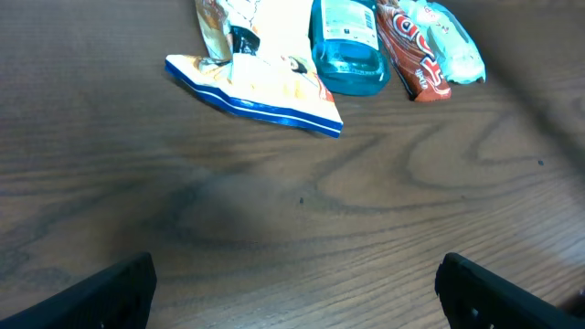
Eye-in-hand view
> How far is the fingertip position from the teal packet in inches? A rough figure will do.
14
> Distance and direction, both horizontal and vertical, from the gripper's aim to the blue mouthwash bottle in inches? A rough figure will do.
2 to the right; 2 up
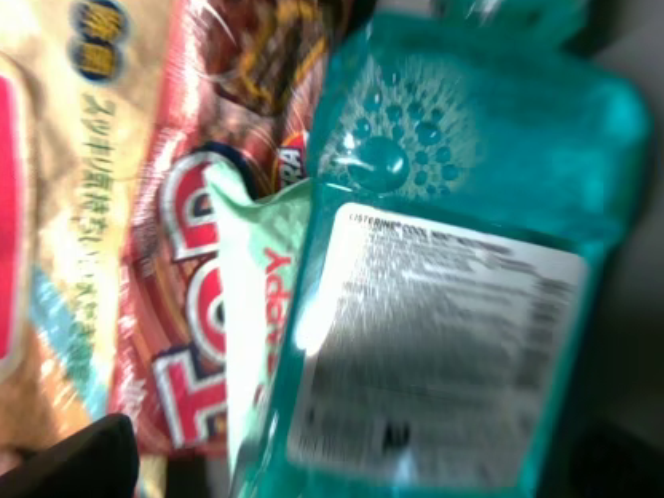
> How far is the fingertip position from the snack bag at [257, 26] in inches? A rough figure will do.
4
